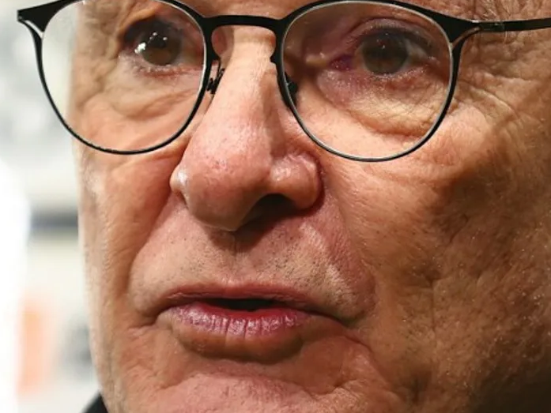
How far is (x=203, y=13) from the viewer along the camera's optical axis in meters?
1.04

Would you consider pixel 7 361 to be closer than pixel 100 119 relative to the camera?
No

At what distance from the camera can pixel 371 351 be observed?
3.27 feet

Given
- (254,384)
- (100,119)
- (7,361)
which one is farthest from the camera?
(7,361)

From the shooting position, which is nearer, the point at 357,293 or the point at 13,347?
the point at 357,293

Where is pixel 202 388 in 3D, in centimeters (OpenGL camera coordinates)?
(-6, -16, -100)

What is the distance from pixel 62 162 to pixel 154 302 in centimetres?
162

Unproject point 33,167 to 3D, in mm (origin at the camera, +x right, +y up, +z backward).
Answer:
(-552, 88, -2612)

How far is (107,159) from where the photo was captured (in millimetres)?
1133

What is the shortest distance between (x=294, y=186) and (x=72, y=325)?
1.72m

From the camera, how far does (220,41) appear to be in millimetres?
1038

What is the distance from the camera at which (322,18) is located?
1010mm

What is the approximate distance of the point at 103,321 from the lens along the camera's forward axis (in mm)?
1120

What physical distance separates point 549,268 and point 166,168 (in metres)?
0.37

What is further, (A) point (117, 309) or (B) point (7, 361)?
(B) point (7, 361)

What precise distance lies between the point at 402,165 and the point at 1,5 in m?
1.87

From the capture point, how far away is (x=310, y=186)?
3.23ft

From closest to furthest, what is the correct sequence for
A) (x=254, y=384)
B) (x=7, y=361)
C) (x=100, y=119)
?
(x=254, y=384) < (x=100, y=119) < (x=7, y=361)

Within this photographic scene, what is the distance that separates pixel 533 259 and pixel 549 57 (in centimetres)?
19

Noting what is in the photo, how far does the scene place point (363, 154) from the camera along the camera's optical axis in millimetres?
1002

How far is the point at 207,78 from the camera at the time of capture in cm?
103

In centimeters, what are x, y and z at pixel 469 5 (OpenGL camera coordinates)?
(18, 18, -102)

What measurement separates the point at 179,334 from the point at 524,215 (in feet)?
1.10
